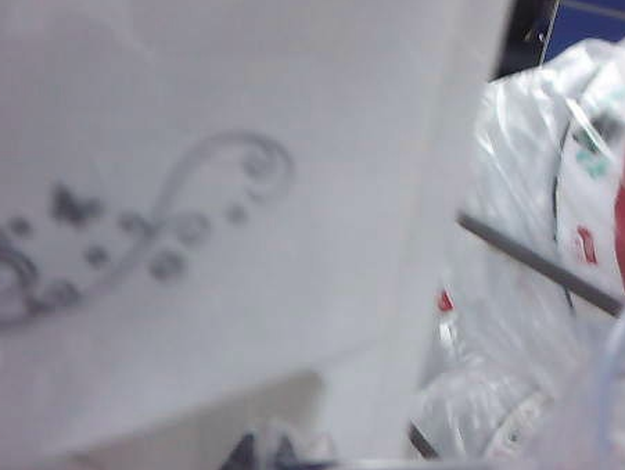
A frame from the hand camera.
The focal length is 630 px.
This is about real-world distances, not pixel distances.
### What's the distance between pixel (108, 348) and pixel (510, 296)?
13.4 in

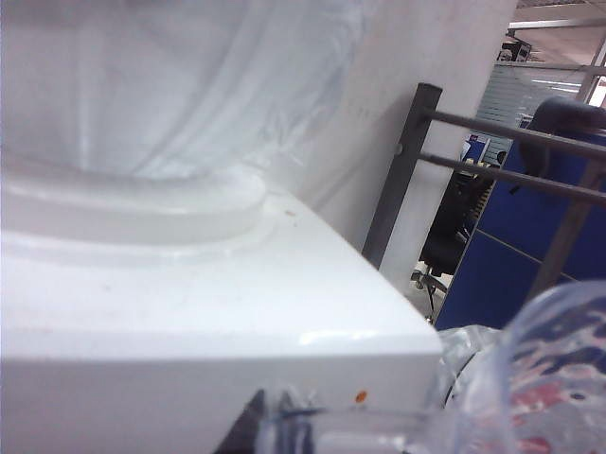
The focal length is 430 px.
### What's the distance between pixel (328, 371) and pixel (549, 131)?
59.3 in

